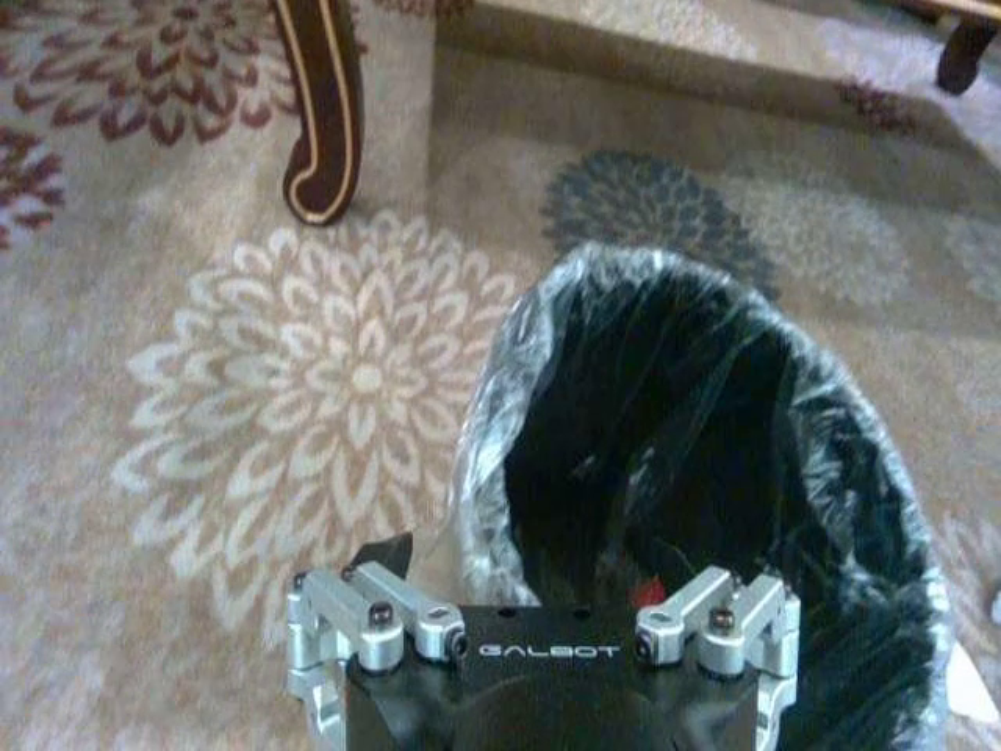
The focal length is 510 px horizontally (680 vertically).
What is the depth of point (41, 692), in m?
0.35
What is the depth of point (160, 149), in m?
0.65
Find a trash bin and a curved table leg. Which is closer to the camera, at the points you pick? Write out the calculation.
Trash bin: pixel (620, 402), depth: about 31.7 cm
Curved table leg: pixel (318, 35), depth: about 50.8 cm
Comparison: 31.7 < 50.8
Answer: trash bin
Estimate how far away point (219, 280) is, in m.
0.56
